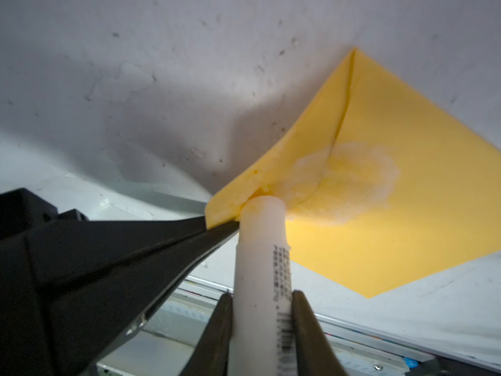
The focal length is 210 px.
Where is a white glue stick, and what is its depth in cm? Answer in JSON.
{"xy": [262, 343], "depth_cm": 6.8}
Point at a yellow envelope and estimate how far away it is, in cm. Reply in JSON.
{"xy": [405, 197], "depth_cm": 9.3}
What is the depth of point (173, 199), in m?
0.13
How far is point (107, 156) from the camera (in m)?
0.12
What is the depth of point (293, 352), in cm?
6.7
